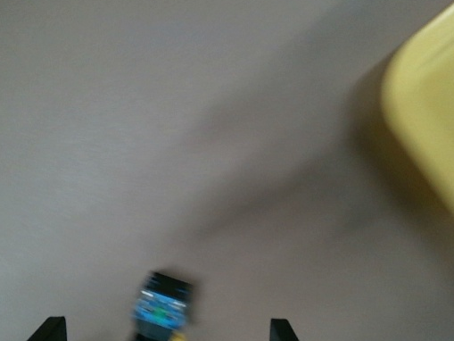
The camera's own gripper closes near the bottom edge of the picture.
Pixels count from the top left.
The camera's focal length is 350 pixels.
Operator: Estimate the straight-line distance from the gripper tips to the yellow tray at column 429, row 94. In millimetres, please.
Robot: 213 mm
